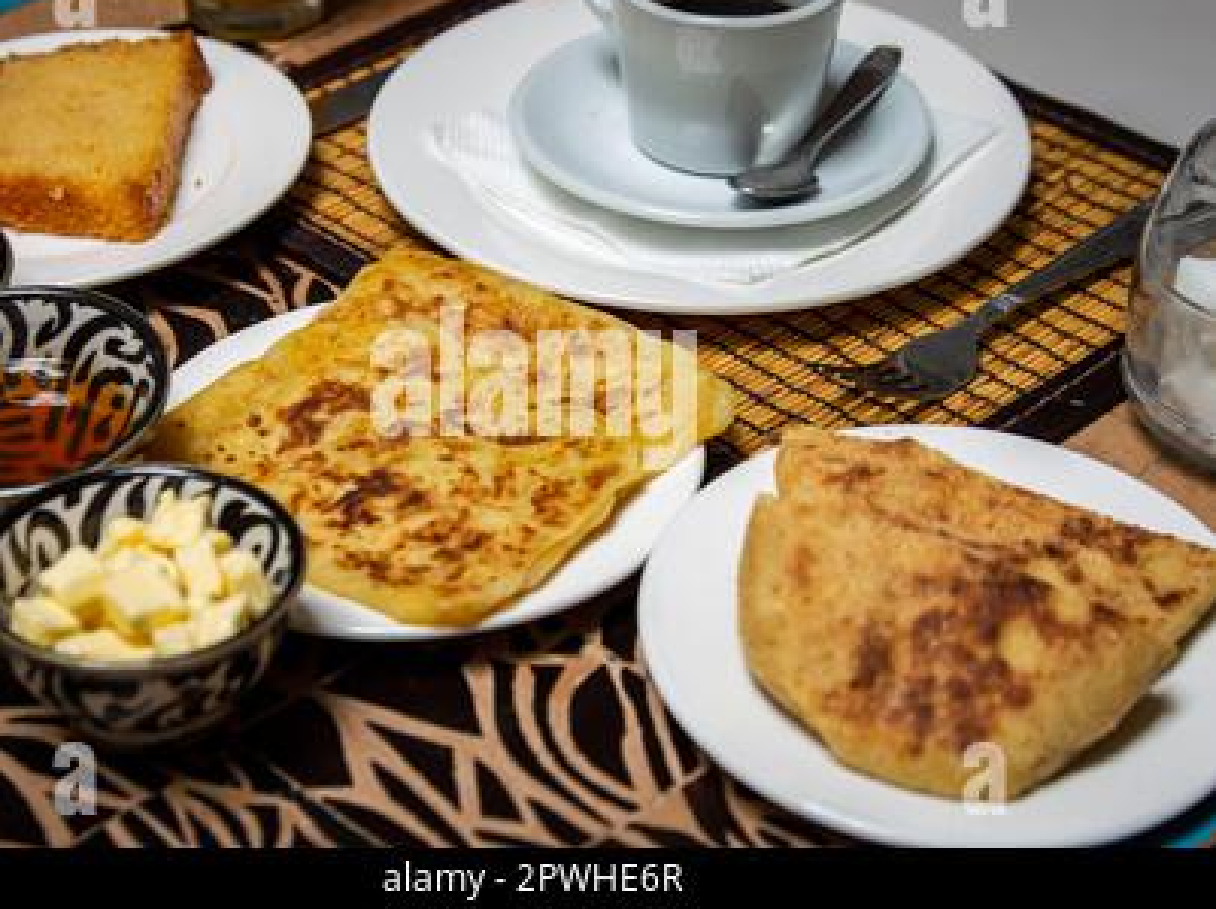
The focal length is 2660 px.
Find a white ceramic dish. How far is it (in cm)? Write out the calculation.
Pixel: (665, 195)
Opposite edges: (510, 131), (917, 168)
Span in the image = √((917 − 510)² + (168 − 131)²) = 409 px
Real span ≈ 15.2 cm
Depth = focal length × real span / span in the image = 2660 × 15.2 / 409 = 98.9 cm
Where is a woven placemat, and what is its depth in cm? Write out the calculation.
Pixel: (856, 325)
Opposite edges: (298, 222), (1123, 307)
Span in the image = √((1123 − 298)² + (307 − 222)²) = 829 px
Real span ≈ 29.7 cm
Depth = focal length × real span / span in the image = 2660 × 29.7 / 829 = 95.3 cm
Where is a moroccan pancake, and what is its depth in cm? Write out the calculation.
Pixel: (447, 446)
Opposite edges: (150, 452), (726, 410)
Span in the image = √((726 − 150)² + (452 − 410)²) = 578 px
Real span ≈ 18.6 cm
Depth = focal length × real span / span in the image = 2660 × 18.6 / 578 = 85.6 cm
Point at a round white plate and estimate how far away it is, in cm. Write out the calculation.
Pixel: (532, 259)
Opposite edges: (368, 143), (1017, 192)
Span in the image = √((1017 − 368)² + (192 − 143)²) = 651 px
Real span ≈ 24.2 cm
Depth = focal length × real span / span in the image = 2660 × 24.2 / 651 = 98.9 cm
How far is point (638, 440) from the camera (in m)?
0.854
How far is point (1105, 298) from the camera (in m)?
0.961
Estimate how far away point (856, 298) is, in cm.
93.4
